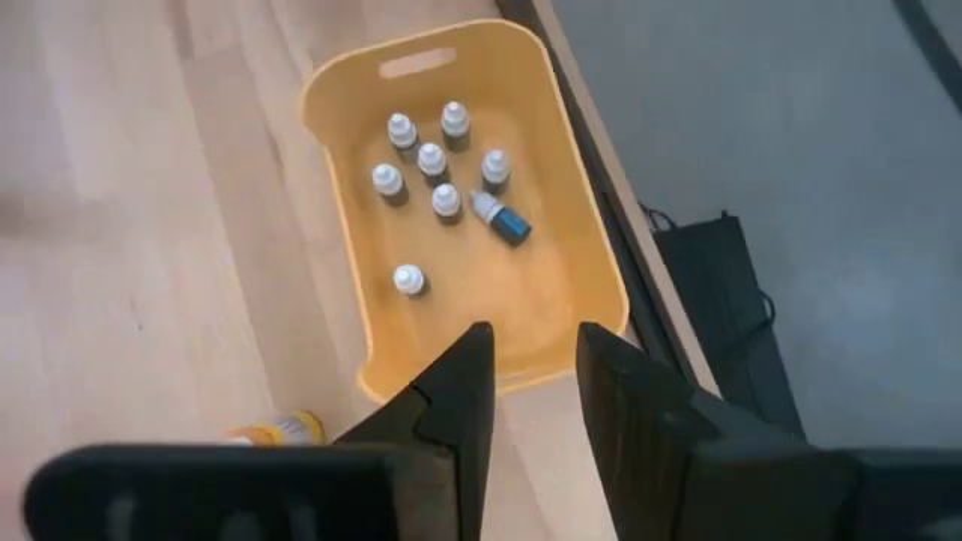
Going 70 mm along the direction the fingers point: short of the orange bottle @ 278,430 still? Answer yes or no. Yes
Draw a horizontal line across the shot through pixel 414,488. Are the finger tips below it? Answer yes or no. No.
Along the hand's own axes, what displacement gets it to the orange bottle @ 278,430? It's 12.1 cm left, 12.2 cm down and 12.1 cm forward in the gripper's frame.
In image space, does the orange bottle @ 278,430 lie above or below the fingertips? In the photo, the orange bottle @ 278,430 is below the fingertips.
